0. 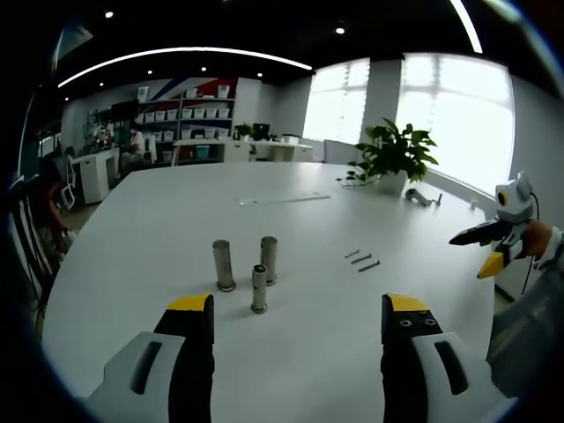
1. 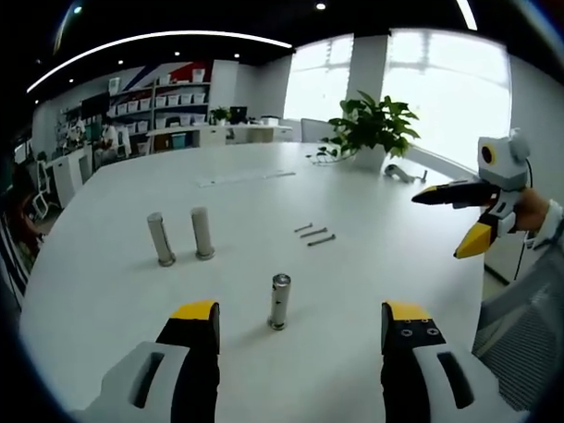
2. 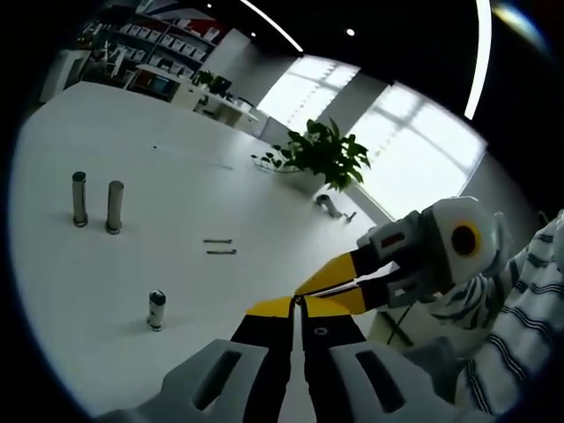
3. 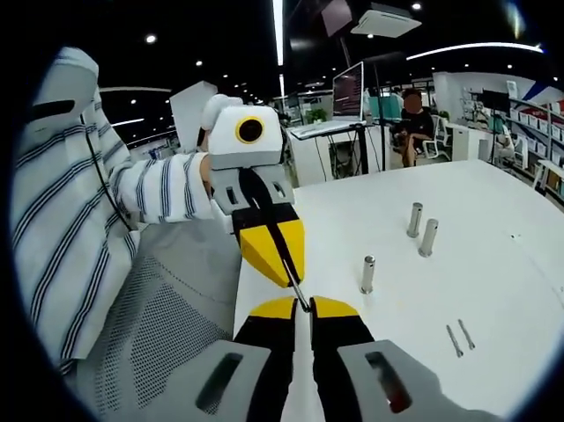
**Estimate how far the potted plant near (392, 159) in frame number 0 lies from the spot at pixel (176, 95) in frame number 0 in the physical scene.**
18.0 feet

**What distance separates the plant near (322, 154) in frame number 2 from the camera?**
2.6 feet

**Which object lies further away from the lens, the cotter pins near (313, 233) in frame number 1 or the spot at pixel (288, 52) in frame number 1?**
the spot at pixel (288, 52) in frame number 1

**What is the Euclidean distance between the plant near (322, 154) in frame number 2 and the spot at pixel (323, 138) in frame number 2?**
0.3 feet

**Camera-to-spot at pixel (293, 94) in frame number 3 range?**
14.4 feet

